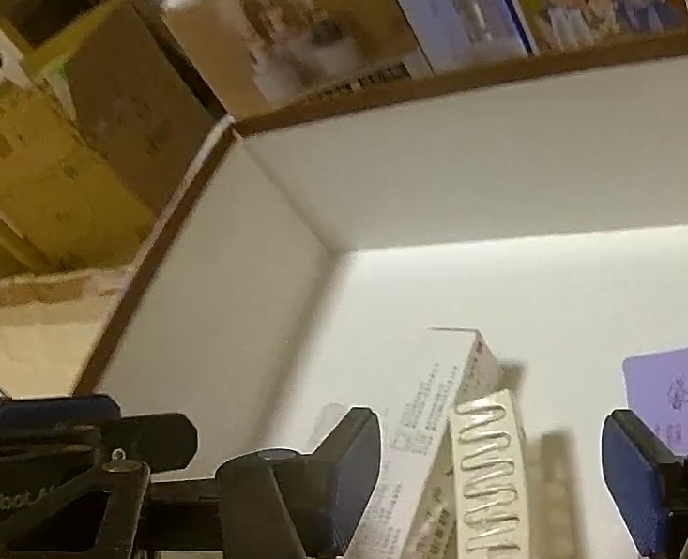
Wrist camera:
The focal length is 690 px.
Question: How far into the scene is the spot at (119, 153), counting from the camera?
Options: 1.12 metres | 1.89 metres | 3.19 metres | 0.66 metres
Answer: 1.12 metres

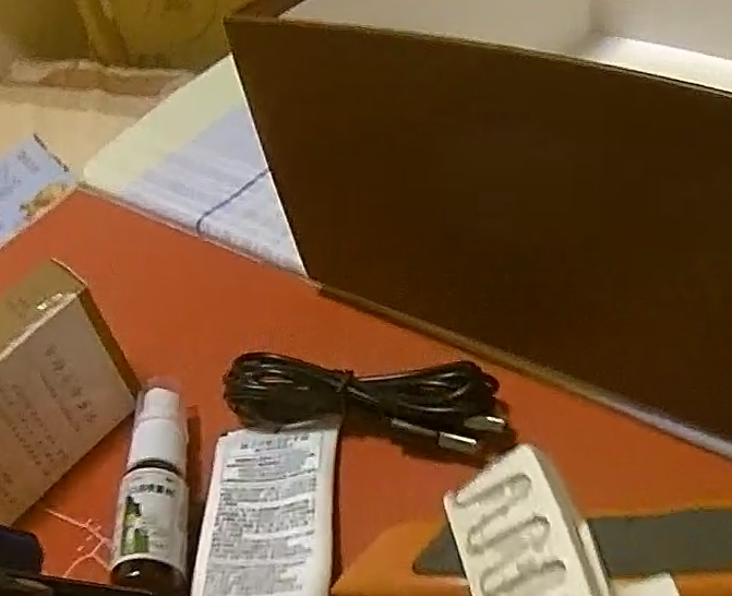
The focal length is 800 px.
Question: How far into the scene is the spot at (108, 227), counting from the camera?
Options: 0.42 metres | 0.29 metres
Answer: 0.42 metres

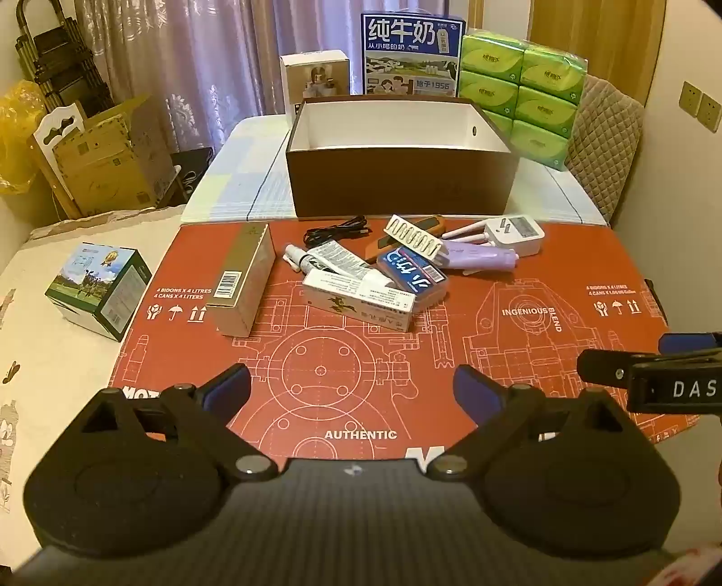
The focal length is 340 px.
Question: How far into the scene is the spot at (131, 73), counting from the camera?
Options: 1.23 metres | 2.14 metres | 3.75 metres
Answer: 1.23 metres

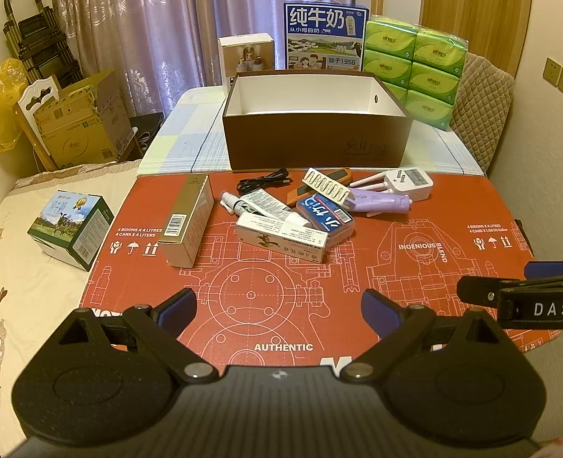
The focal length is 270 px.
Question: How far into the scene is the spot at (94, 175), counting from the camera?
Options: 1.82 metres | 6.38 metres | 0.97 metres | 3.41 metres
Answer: 0.97 metres

